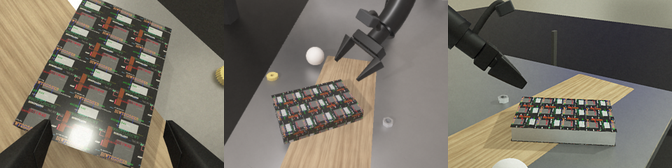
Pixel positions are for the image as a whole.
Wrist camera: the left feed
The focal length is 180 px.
Is it the spot at (68,80) or the spot at (43,51) that's farther from the camera?

spot at (43,51)

Seen from the camera, which is farther off, the spot at (48,8) or the spot at (52,95)?

spot at (48,8)

Check: the book located at (101,83) nearer than 50 cm to camera? Write 1 for yes and 0 for no.

1

Estimate the camera's range to the spot at (78,163). (Unit: cm)

22.9

What's the range from the camera to the spot at (116,122)? (Unit: cm)

22.4

Checking: how far is the spot at (121,148) from my camera right now? (Unit: cm)

21.3

How far is it from the book located at (101,83) over to the spot at (121,148)? (Unit: cm)

8.6

